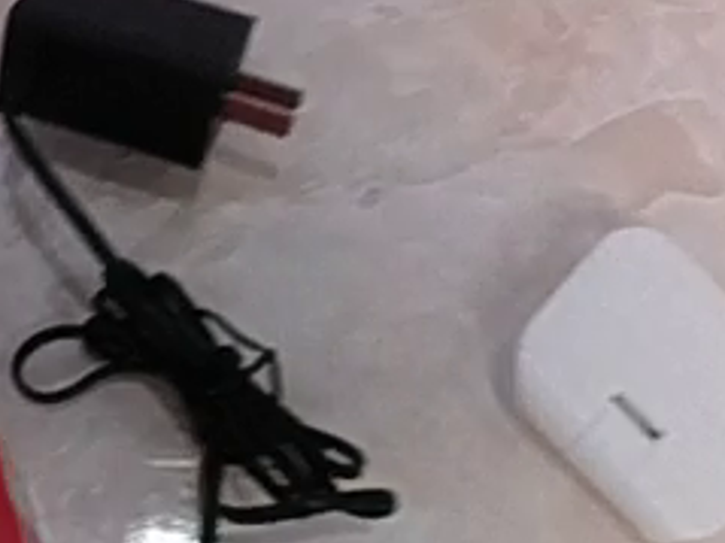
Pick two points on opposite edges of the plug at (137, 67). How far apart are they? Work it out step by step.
True size ~ 6.6 cm
Endpoints: (7, 30), (296, 113)
Size in pixels = sqrt((296 - 7)**2 + (113 - 30)**2) = 301 px
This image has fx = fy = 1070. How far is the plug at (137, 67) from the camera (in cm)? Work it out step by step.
Distance from the camera = focal length * true size / size in pixels = 1070 * 6.6 / 301 = 23.5 cm
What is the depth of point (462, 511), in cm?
23.6
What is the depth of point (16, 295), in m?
0.233
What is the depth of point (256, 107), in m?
0.226
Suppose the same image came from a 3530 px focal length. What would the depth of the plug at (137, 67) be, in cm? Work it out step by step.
Distance from the camera = focal length * true size / size in pixels = 3530 * 6.6 / 301 = 77.4 cm
